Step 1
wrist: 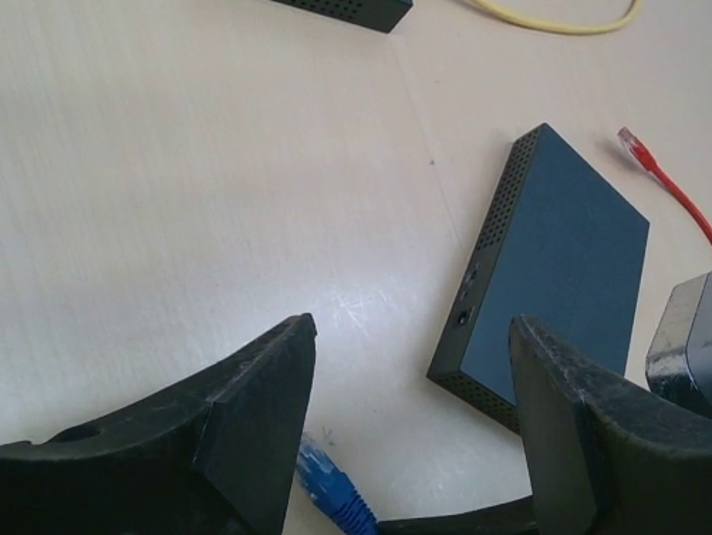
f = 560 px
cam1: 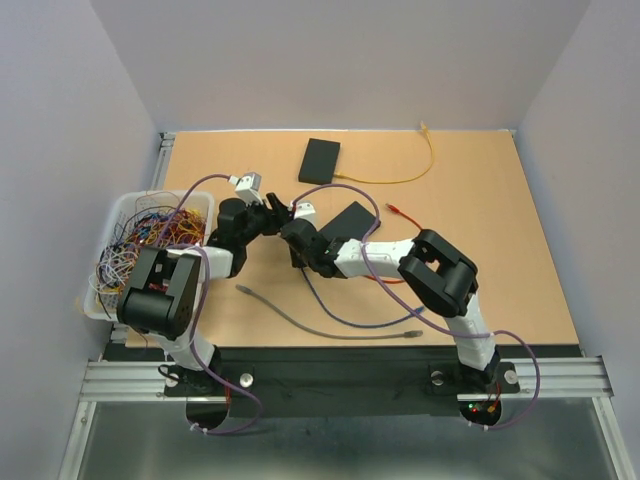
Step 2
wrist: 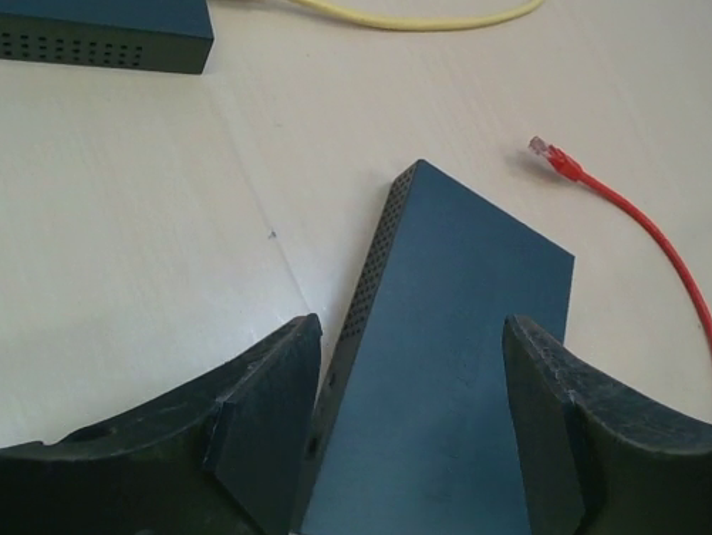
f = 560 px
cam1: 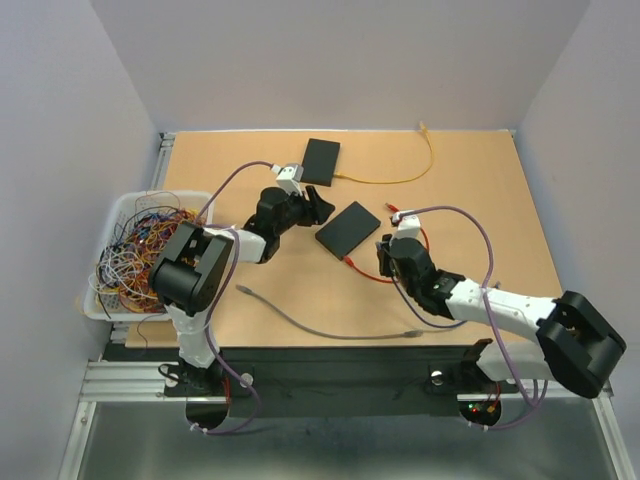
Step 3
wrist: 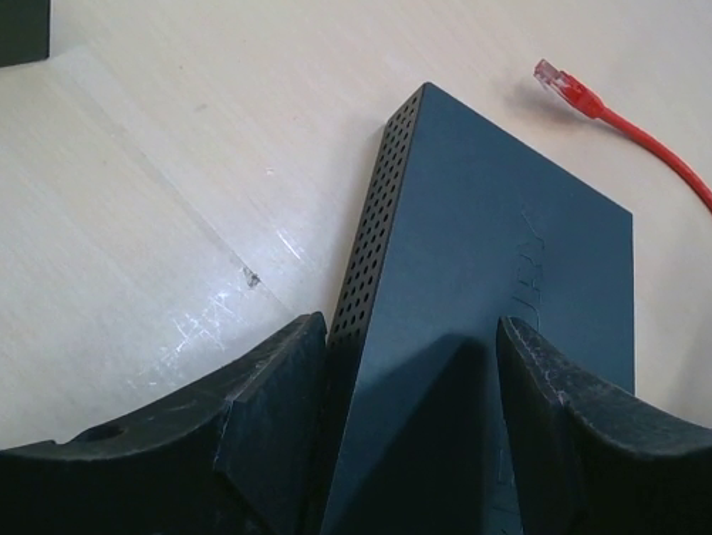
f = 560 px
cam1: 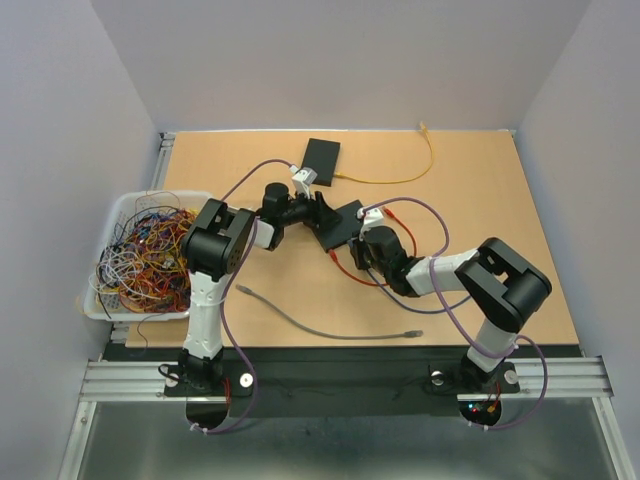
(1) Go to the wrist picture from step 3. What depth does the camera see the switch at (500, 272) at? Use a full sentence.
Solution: The camera's distance to the switch at (500, 272) comes out to 16.4 centimeters.
